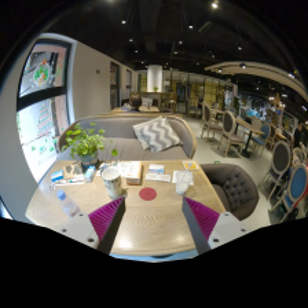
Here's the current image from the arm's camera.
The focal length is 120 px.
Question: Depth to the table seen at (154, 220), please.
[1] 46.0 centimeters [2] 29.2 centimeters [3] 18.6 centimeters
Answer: [1]

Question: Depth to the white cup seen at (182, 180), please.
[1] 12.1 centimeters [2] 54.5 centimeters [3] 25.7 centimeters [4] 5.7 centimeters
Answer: [2]

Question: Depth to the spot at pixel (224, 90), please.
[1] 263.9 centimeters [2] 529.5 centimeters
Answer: [2]

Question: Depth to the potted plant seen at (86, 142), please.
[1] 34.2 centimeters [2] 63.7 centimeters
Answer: [2]

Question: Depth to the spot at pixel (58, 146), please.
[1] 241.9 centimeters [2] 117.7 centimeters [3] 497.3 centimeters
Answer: [2]

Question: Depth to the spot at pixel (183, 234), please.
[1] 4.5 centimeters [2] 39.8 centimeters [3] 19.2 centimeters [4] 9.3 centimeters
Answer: [2]

